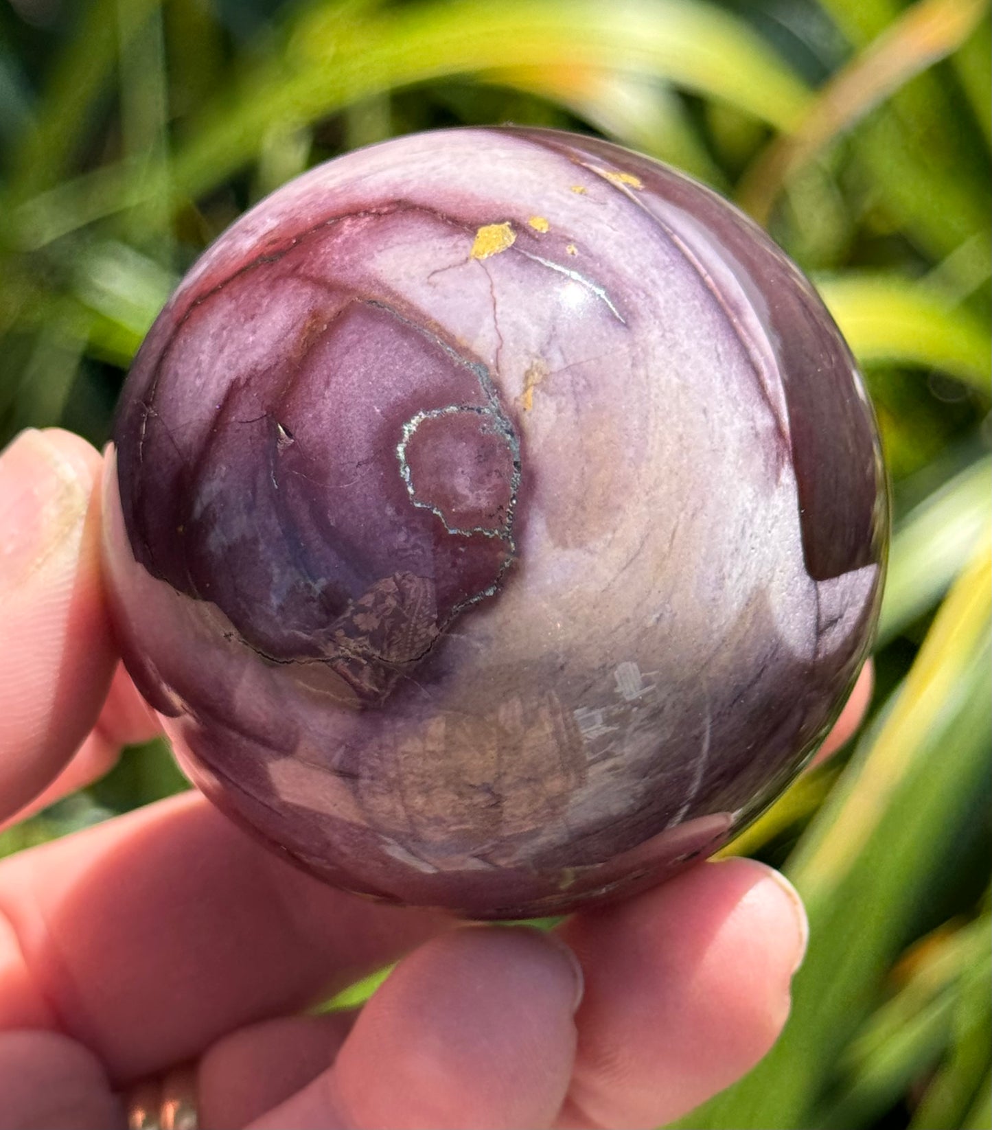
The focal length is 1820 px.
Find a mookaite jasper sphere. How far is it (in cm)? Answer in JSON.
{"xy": [495, 519], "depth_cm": 12.5}
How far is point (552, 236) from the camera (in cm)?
13.0
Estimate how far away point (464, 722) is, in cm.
12.8
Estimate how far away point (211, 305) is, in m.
0.135
